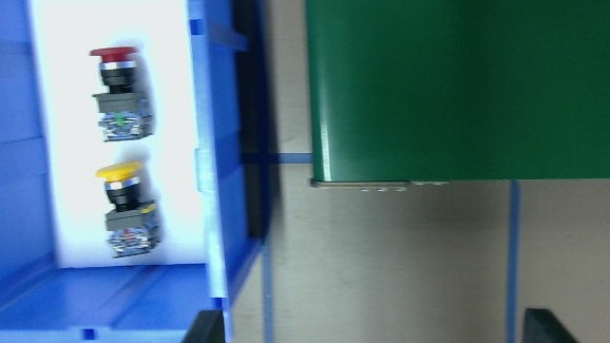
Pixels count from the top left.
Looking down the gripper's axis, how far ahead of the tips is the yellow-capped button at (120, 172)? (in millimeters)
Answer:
~255 mm.
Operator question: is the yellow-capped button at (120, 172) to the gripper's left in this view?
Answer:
Yes.
